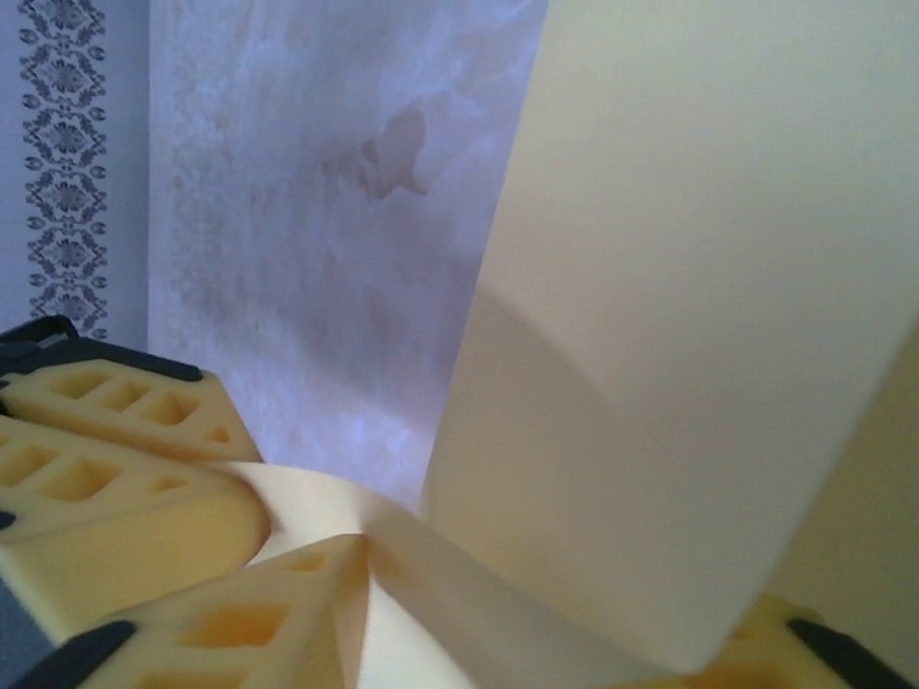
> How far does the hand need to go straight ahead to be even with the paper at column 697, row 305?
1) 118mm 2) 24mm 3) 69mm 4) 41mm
2
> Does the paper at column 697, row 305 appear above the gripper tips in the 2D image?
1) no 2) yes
2
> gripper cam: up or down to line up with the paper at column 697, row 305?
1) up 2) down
1
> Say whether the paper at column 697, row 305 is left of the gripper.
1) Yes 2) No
2
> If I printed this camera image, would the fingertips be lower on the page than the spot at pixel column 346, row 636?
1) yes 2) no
2
